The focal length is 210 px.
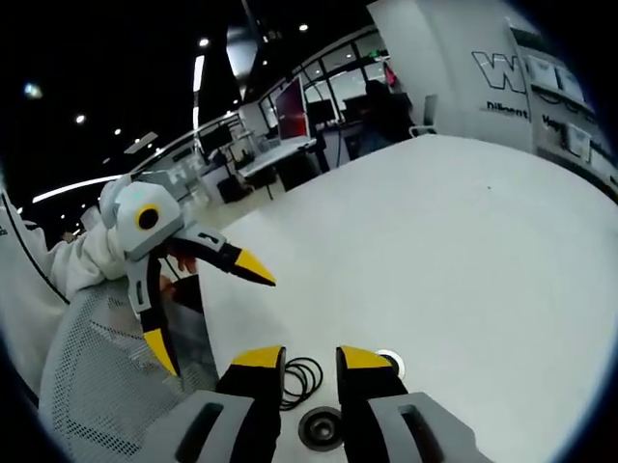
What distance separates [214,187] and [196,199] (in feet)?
3.59

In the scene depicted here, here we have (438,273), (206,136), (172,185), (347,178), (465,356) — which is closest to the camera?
(465,356)

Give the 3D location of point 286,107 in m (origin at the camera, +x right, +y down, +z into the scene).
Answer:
(-0.098, -0.542, 0.659)

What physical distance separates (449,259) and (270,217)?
1.306 feet

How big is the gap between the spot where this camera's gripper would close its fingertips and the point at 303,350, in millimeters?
86

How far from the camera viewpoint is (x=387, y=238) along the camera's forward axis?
298 millimetres

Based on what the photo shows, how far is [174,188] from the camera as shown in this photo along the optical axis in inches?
170.84

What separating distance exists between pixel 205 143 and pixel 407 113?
122.69 inches

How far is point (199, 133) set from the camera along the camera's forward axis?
4.32 metres

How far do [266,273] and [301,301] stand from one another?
69 millimetres

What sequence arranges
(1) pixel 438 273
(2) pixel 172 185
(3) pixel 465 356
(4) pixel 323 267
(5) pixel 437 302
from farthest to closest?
(2) pixel 172 185
(4) pixel 323 267
(1) pixel 438 273
(5) pixel 437 302
(3) pixel 465 356

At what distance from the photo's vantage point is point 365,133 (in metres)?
1.89

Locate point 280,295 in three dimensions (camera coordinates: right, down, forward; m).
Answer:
(-0.042, 0.068, 0.272)

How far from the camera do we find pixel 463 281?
0.19m

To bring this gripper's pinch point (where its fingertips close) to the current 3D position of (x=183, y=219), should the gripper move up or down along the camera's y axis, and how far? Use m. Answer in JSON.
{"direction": "up", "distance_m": 0.094}

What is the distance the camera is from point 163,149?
3.91m

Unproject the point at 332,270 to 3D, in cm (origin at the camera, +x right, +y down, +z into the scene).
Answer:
(2.9, 3.4, 28.1)

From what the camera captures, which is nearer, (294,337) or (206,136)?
(294,337)

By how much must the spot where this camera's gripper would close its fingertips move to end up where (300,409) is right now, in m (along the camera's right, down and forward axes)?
(-0.014, 0.087, 0.017)

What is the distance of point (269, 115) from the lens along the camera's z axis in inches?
183.41

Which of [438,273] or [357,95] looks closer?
[438,273]

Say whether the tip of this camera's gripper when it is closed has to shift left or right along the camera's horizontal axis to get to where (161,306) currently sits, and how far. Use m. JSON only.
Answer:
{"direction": "left", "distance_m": 0.162}

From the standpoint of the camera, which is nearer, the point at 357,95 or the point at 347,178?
the point at 347,178

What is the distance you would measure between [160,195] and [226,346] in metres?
0.20

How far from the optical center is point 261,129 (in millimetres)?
4860

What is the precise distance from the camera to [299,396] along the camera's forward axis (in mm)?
153

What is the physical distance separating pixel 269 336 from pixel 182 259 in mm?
147
